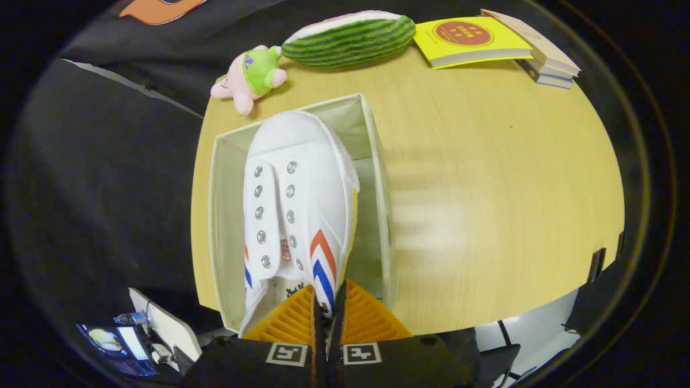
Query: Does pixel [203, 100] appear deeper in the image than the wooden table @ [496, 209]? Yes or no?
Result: Yes
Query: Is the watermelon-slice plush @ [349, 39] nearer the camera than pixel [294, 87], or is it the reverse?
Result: watermelon-slice plush @ [349, 39]
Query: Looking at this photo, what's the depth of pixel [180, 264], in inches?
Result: 29.8
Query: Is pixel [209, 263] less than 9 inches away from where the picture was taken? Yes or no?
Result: No
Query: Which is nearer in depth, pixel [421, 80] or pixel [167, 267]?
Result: pixel [421, 80]
